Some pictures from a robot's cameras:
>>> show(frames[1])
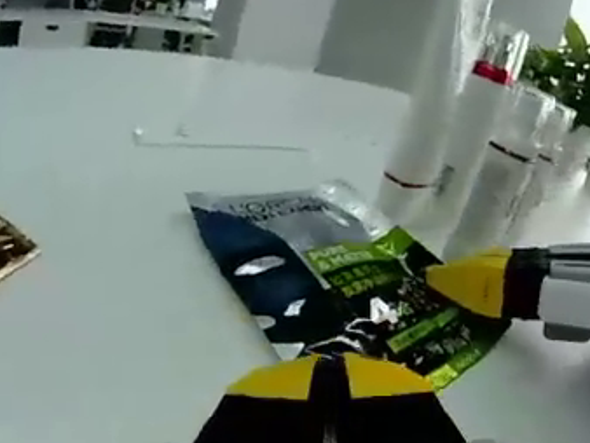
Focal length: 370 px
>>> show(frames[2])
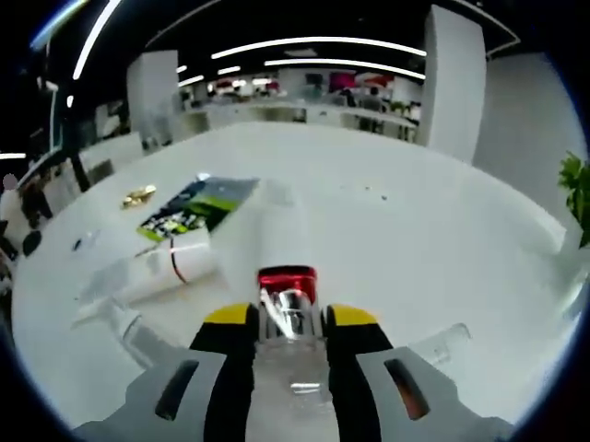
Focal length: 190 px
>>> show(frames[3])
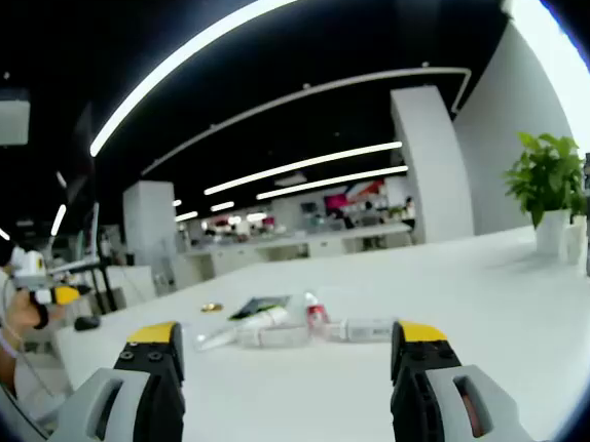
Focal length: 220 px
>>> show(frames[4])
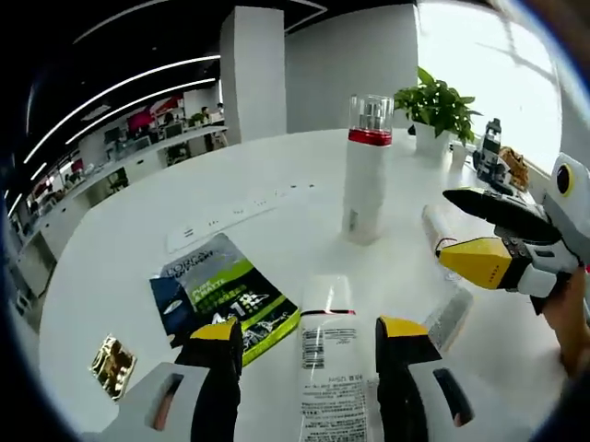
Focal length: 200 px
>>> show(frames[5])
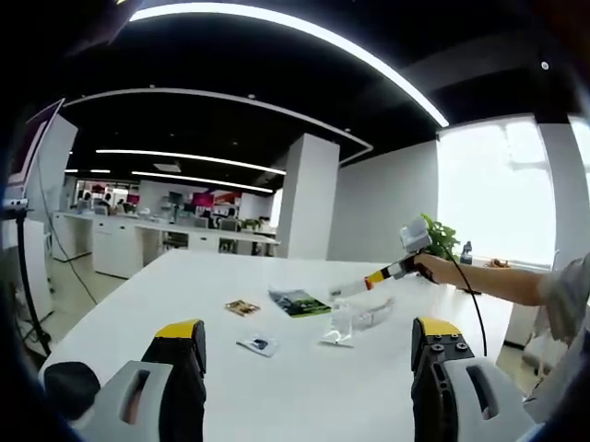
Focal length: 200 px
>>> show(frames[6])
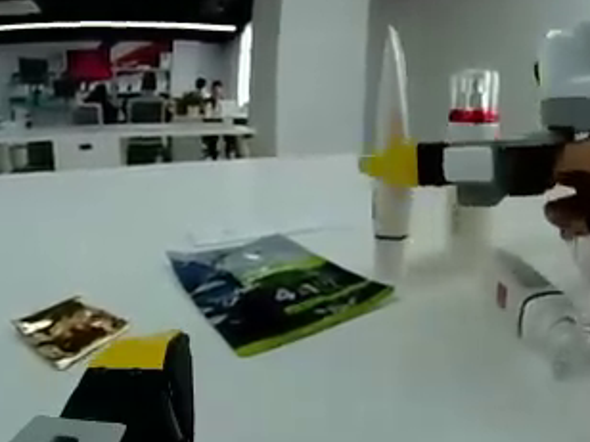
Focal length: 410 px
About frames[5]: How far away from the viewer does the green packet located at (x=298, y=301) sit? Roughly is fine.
0.49m
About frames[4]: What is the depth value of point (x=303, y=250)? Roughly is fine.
0.22m
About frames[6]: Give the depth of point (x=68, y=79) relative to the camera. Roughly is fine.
4.00m
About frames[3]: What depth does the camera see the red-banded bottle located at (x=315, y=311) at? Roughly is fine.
0.38m
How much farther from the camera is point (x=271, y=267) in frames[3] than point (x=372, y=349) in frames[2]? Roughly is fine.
1.08m
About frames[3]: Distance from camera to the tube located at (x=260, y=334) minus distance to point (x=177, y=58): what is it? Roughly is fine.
-0.98m
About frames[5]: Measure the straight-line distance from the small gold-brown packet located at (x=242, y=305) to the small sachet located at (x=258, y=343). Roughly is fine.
0.15m
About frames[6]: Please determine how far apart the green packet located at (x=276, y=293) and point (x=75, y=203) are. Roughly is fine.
0.37m
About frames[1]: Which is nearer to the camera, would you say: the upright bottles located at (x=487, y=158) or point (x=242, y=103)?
The upright bottles located at (x=487, y=158)
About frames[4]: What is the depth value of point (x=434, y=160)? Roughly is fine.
0.58m
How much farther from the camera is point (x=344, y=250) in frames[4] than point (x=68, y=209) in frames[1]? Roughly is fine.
0.04m
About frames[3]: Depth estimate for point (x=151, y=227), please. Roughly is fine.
3.82m
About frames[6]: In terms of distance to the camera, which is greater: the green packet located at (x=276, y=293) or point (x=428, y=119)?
Point (x=428, y=119)
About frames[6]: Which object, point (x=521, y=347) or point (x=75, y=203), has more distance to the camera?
Point (x=75, y=203)
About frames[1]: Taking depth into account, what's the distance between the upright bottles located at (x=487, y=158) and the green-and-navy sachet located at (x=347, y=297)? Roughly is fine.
0.11m
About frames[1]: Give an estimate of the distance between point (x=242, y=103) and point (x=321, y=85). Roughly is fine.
0.37m
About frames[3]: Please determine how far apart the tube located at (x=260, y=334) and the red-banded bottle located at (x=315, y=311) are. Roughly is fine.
0.11m
